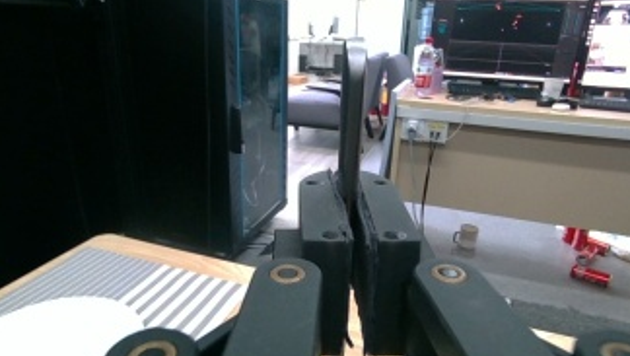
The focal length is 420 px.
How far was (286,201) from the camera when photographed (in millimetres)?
2319

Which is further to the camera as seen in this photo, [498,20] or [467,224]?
[467,224]

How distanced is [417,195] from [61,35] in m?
1.38

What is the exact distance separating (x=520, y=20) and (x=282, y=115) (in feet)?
3.69

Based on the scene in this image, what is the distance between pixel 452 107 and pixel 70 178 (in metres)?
1.38

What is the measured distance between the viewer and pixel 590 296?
172.2 cm

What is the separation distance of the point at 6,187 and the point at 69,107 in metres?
0.32

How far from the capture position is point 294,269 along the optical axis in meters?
0.07

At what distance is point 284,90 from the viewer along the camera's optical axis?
2.09 m

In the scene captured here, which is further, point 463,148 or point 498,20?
point 498,20

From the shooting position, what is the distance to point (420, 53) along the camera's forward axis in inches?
65.97

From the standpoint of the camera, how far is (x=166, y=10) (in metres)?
1.38

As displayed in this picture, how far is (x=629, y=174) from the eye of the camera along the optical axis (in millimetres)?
1455

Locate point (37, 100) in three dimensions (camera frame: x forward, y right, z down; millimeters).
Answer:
(1284, -857, -241)

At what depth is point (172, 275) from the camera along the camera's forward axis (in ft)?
2.02

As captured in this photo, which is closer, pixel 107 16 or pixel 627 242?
pixel 107 16

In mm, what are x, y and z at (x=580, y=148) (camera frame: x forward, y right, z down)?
(1472, 919, -101)

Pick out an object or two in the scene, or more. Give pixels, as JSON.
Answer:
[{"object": "thin dark utensil handle", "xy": [350, 109]}]
